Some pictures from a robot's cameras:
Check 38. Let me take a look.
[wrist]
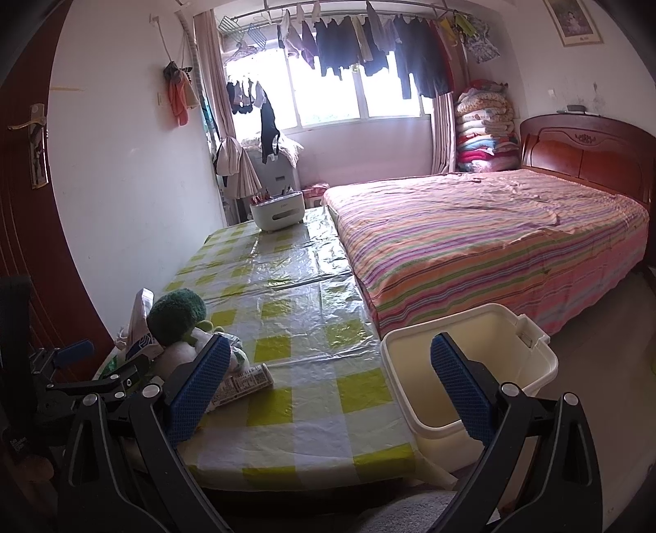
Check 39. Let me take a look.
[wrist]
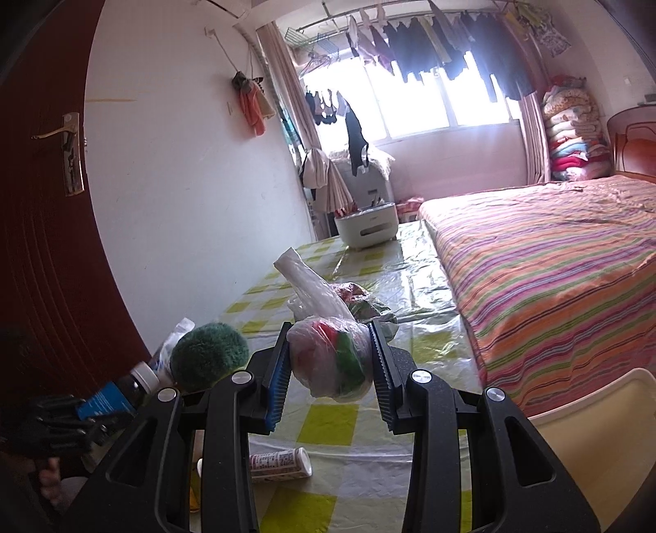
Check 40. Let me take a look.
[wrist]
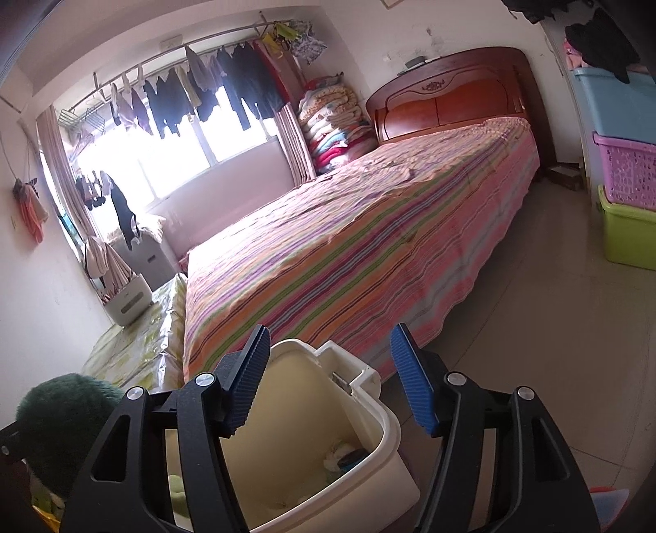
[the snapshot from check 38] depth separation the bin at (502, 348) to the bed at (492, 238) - 22.8 centimetres
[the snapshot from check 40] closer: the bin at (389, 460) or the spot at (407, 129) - The bin at (389, 460)
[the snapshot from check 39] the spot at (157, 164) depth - 65.3 centimetres
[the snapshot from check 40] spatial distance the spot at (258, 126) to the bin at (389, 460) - 330.5 centimetres
